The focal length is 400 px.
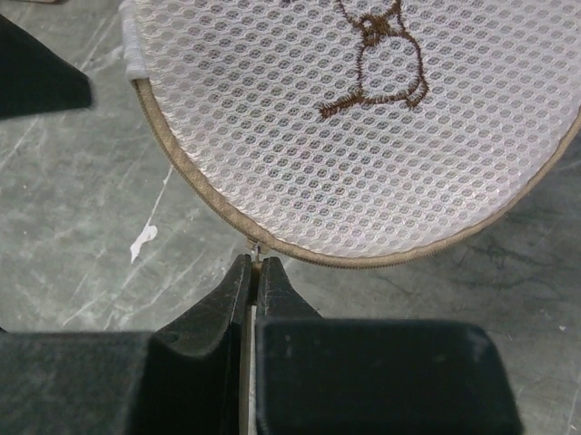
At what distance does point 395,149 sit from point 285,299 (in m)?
0.065

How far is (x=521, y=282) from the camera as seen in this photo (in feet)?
0.706

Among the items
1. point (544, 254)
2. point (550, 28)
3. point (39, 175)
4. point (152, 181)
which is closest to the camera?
point (550, 28)

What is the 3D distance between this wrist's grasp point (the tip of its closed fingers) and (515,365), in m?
0.154

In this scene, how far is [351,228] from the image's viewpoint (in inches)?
5.32

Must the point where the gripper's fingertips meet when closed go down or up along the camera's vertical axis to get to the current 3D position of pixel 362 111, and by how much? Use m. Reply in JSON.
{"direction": "up", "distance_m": 0.053}

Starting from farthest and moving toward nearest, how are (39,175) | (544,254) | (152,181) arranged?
(39,175) → (152,181) → (544,254)

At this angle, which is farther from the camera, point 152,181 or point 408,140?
point 152,181

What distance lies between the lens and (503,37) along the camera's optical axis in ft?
0.407

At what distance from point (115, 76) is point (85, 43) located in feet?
0.199

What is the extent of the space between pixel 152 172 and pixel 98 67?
0.131 metres

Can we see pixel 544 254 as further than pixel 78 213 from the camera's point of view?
No

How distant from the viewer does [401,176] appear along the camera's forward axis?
0.134m

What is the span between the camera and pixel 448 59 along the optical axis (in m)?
0.126

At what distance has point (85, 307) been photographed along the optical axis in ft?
0.996

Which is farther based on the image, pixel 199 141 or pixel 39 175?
pixel 39 175

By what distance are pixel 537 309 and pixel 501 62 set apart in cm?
14.4

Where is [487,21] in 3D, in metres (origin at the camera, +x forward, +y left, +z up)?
(0.123, -0.061, 0.061)

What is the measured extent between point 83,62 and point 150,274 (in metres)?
0.222

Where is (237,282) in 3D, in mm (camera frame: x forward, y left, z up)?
(110, 15, -18)

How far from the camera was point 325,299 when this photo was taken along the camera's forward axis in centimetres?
24.6

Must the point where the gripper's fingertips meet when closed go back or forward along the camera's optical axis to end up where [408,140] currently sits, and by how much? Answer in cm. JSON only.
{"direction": "back", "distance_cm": 1.8}

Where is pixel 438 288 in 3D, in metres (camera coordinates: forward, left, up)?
(0.228, -0.084, -0.041)

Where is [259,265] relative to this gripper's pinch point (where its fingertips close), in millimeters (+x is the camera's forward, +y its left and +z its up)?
(-18, -1, 2)

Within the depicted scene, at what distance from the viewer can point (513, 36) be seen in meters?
0.124

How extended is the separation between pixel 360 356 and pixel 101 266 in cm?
31.7

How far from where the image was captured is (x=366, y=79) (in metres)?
0.129
